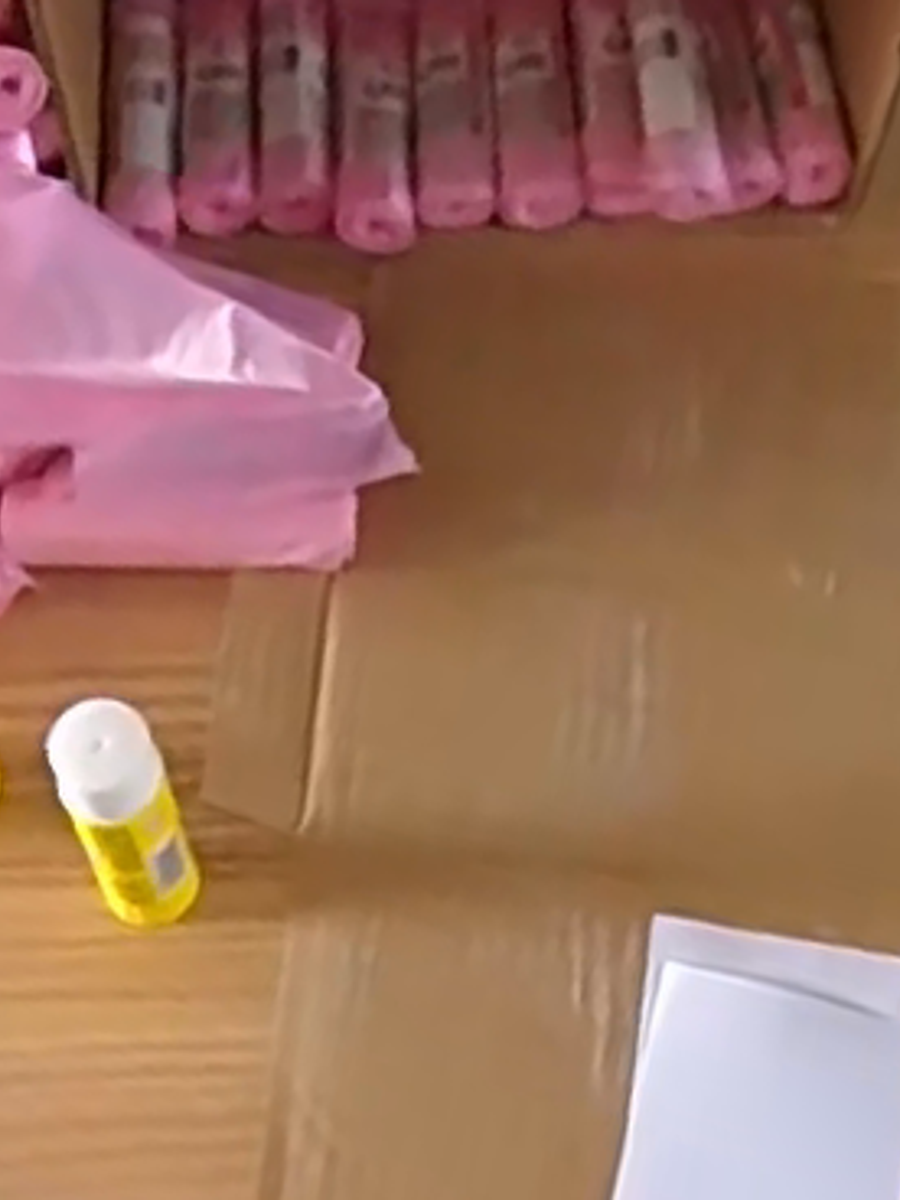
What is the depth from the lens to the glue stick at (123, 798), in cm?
53.6
